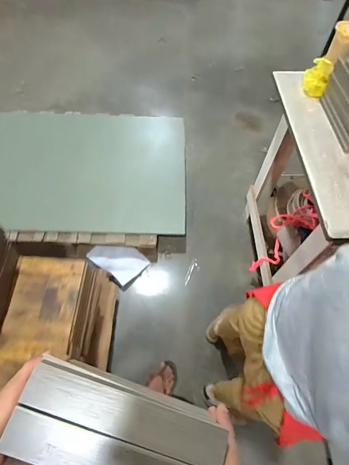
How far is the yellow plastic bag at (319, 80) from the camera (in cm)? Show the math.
Endpoints: (323, 57), (309, 97)
Real span ~ 14.5 cm
Apparent span = sqrt((323 - 309)**2 + (97 - 57)**2) = 42 px
Focal length ~ 300 px
Depth = focal length * real span / apparent span = 300 * 14.5 / 42 = 103.6 cm
